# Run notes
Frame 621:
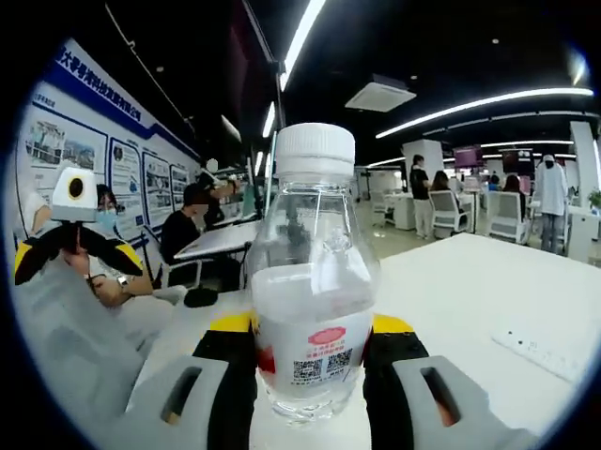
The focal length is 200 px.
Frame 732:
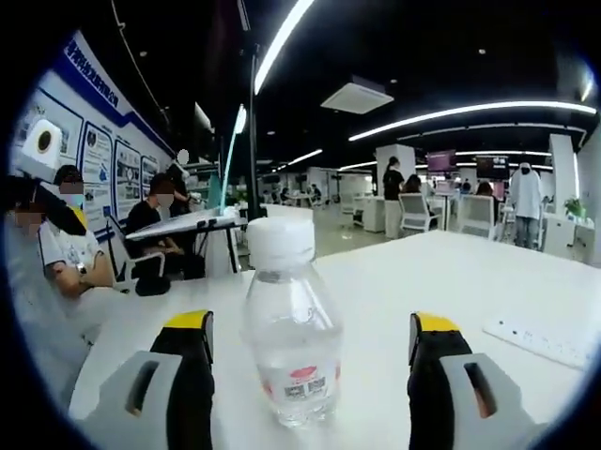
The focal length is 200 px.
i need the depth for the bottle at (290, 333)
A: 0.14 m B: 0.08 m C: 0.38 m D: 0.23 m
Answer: B
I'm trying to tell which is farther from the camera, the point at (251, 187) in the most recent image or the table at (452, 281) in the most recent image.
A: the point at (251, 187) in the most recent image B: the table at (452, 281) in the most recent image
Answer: A
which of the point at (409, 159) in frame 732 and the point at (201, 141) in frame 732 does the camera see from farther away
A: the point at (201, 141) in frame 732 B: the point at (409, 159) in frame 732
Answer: B
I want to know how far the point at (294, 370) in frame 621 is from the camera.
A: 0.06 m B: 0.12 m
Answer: A
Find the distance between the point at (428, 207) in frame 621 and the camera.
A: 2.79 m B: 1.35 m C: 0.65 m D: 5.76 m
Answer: A
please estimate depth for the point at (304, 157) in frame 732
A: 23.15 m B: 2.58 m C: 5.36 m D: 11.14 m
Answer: C
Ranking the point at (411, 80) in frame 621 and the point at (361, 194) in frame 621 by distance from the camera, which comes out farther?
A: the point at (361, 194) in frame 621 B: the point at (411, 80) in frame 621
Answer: A
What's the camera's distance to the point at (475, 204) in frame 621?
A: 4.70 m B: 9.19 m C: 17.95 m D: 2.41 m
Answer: D
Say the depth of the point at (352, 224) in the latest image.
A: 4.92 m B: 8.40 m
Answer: A
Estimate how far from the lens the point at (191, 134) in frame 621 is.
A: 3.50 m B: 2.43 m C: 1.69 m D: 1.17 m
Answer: A
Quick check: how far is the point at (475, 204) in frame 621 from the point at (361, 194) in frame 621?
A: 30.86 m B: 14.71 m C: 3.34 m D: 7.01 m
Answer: C
